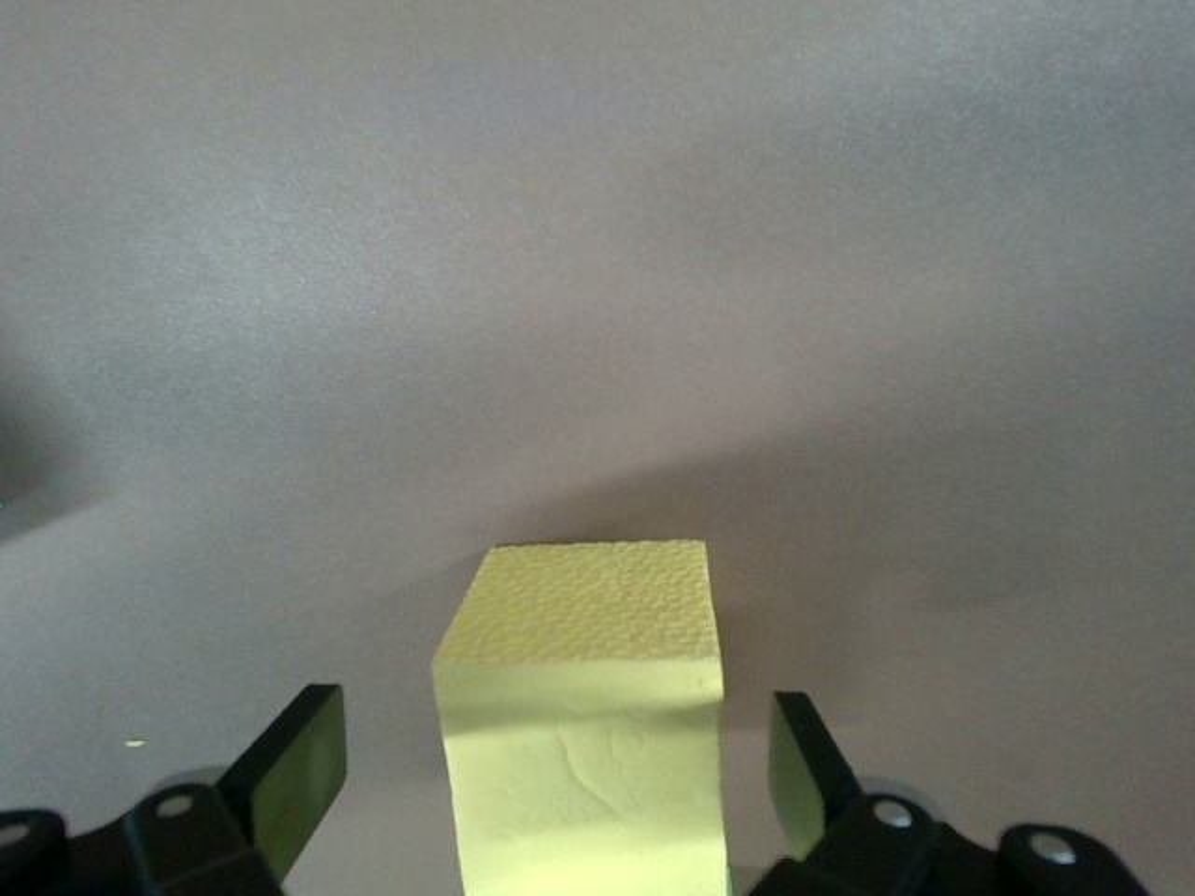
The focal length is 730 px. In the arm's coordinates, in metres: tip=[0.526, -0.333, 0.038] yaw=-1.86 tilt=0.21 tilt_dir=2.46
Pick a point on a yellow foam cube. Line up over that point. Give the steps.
Yellow foam cube: pixel (579, 661)
Spot straight below the gripper: (558, 729)
Offset right in the image ≈ 0.007 m
Offset up in the image ≈ 0.026 m
Image right, in the arm's axes = (cos(yaw), sin(yaw)) = (cos(-1.86), sin(-1.86)) = (-0.285, -0.958)
Image up, in the arm's axes = (-sin(yaw), cos(yaw)) = (0.958, -0.285)
Move = offset right · image right + offset up · image up = 0.007 · (-0.285, -0.958) + 0.026 · (0.958, -0.285) = (0.023, -0.014) m
Target = tip + move = (0.526, -0.333) + (0.023, -0.014) = (0.549, -0.347) m
Length of the move = √(0.023² + (-0.014)²) = 0.027 m
Already lined up (within 0.02 m)? 0.027 ≥ 0.02, so no
